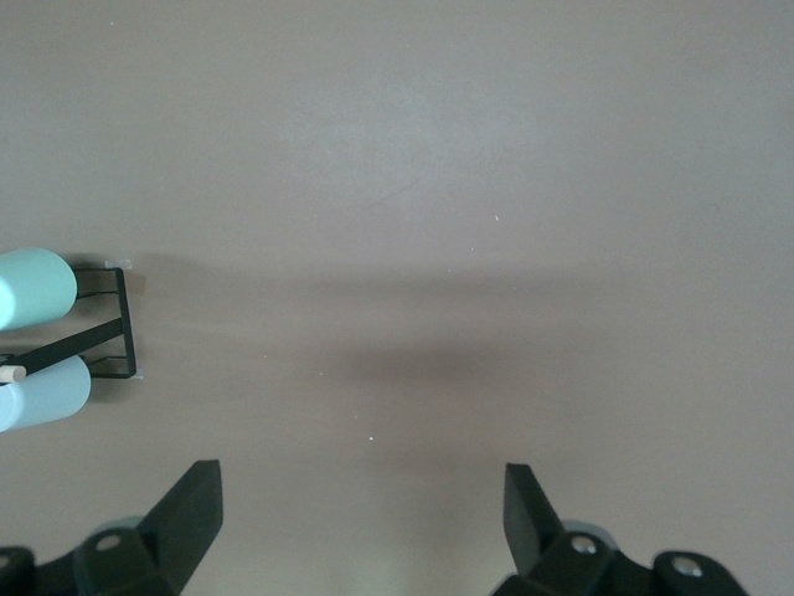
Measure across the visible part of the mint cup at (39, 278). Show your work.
Real size ≈ 7.2 cm
Edges: (39, 248), (39, 323)
Size in pixels = 323 − 248 = 75 px
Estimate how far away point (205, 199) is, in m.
0.53
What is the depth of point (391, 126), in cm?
50.5
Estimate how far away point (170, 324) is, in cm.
56.1
